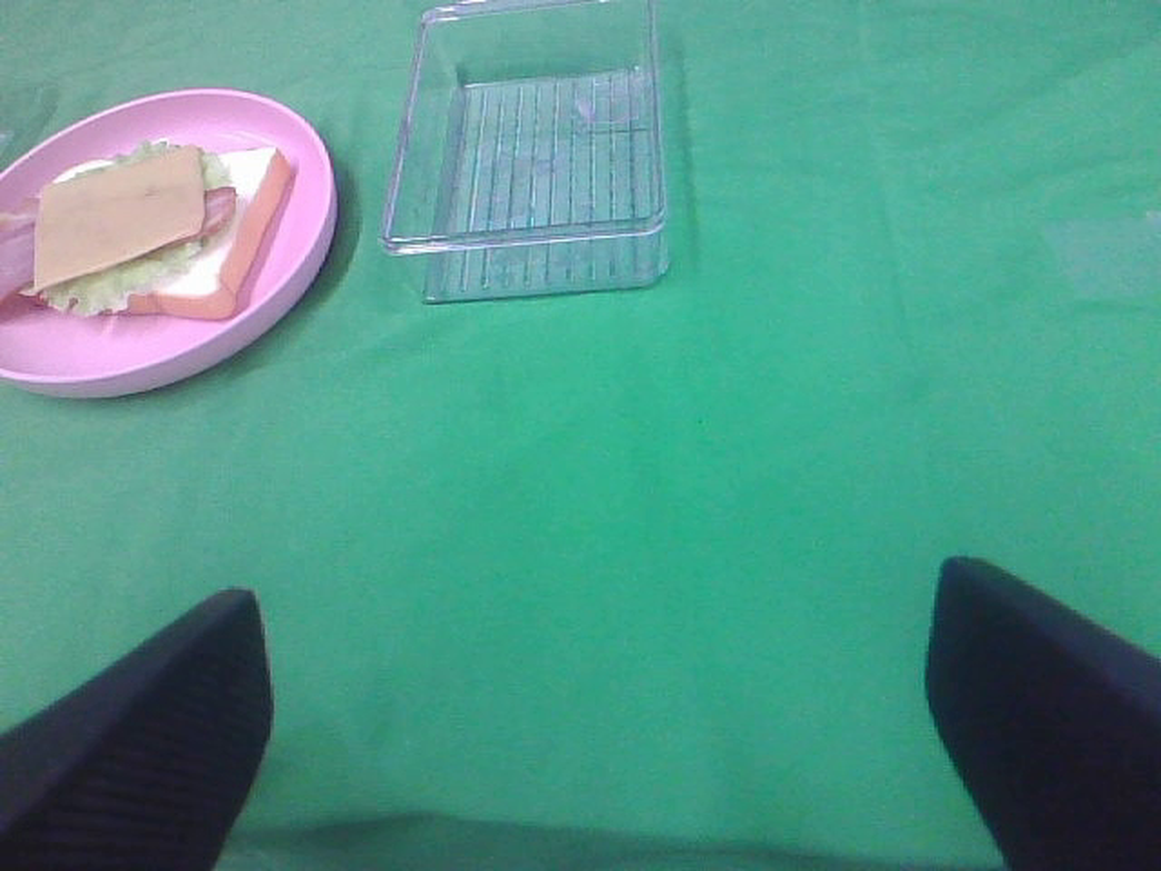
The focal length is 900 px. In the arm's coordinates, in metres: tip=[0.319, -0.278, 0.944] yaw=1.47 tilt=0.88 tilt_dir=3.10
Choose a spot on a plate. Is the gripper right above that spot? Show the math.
Plate: at (55, 352)
Where the gripper would land: (606, 807)
Gap right in the image ≈ -0.268 m
Gap up in the image ≈ 0.210 m
Image right, in the arm's axes = (cos(yaw), sin(yaw)) = (cos(1.47), sin(1.47)) = (0.101, 0.995)
Image up, in the arm's axes = (-sin(yaw), cos(yaw)) = (-0.995, 0.101)
Move = gap right × image right + gap up × image up = -0.268 × (0.101, 0.995) + 0.210 × (-0.995, 0.101) = (-0.236, -0.245) m
Goal = tip + move = (0.319, -0.278) + (-0.236, -0.245) = (0.083, -0.523) m
Length of the move = √((-0.236)² + (-0.245)²) = 0.340 m
Lined up (within 0.02 m)? 0.340 ≥ 0.02, so no
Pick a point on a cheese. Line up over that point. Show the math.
Cheese: at (102, 218)
Where the gripper would land: (606, 807)
Gap right in the image ≈ -0.253 m
Gap up in the image ≈ 0.280 m
Image right, in the arm's axes = (cos(yaw), sin(yaw)) = (cos(1.47), sin(1.47)) = (0.101, 0.995)
Image up, in the arm's axes = (-sin(yaw), cos(yaw)) = (-0.995, 0.101)
Move = gap right × image right + gap up × image up = -0.253 × (0.101, 0.995) + 0.280 × (-0.995, 0.101) = (-0.304, -0.223) m
Goal = tip + move = (0.319, -0.278) + (-0.304, -0.223) = (0.015, -0.501) m
Length of the move = √((-0.304)² + (-0.223)²) = 0.377 m
Lined up before the move (within 0.02 m)? 0.377 ≥ 0.02, so no
